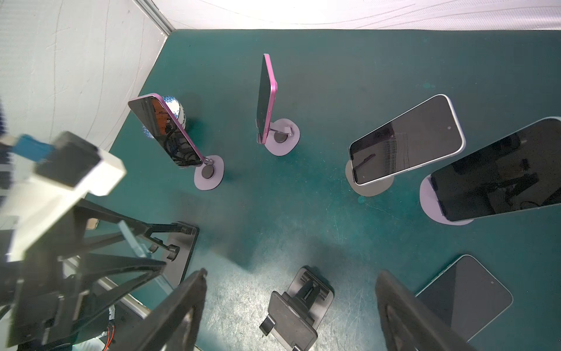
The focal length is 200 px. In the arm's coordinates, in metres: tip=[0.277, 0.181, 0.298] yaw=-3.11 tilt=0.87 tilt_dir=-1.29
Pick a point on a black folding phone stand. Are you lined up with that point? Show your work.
Black folding phone stand: at (297, 310)
Going straight down, the gripper lands at: (332, 262)
Error right in the picture ~ -0.039 m
Error up in the picture ~ -0.048 m
Picture right, in the arm's axes = (cos(yaw), sin(yaw)) = (cos(-3.11), sin(-3.11)) = (-1.000, -0.032)
Picture up, in the arm's axes = (-sin(yaw), cos(yaw)) = (0.032, -1.000)
Move = error right * picture right + error up * picture up = -0.039 * (-1.000, -0.032) + (-0.048) * (0.032, -1.000) = (0.037, 0.049) m
Target = tip + move = (0.277, 0.181) + (0.037, 0.049) = (0.314, 0.230) m
Length of the move = sqrt(0.037**2 + 0.049**2) = 0.061 m
Lined up (within 0.02 m)? 0.061 >= 0.02, so no
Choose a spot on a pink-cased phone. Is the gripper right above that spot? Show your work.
Pink-cased phone: at (149, 95)
Going straight down, the gripper lands at: (332, 262)
Error right in the picture ~ -0.268 m
Error up in the picture ~ 0.239 m
Picture right, in the arm's axes = (cos(yaw), sin(yaw)) = (cos(-3.11), sin(-3.11)) = (-1.000, -0.032)
Picture up, in the arm's axes = (-sin(yaw), cos(yaw)) = (0.032, -1.000)
Move = error right * picture right + error up * picture up = -0.268 * (-1.000, -0.032) + 0.239 * (0.032, -1.000) = (0.276, -0.230) m
Target = tip + move = (0.277, 0.181) + (0.276, -0.230) = (0.553, -0.049) m
Length of the move = sqrt(0.276**2 + (-0.230)**2) = 0.359 m
Lined up (within 0.02 m)? 0.359 >= 0.02, so no
